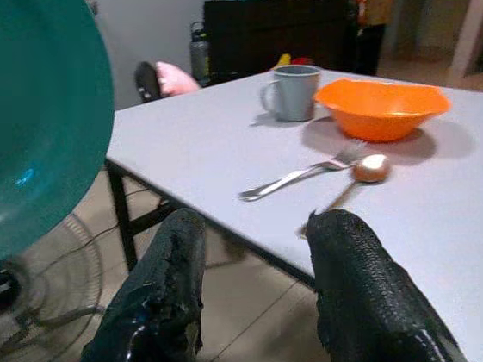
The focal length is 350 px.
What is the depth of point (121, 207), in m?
0.675
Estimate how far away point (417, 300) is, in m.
0.061
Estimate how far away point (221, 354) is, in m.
0.900
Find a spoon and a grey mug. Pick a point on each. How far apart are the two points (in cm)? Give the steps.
Spoon: pixel (356, 177), depth: about 40.1 cm
Grey mug: pixel (294, 92), depth: about 55.5 cm
Offset across the image: about 14.7 cm
Depth offset = 55.5 - 40.1 = 15.4 cm
Straight-line distance = sqrt(offset across the image^2 + depth offset^2) = sqrt(14.7^2 + 15.4^2) = 21.3 cm
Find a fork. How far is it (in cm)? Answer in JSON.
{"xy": [329, 165], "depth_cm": 43.2}
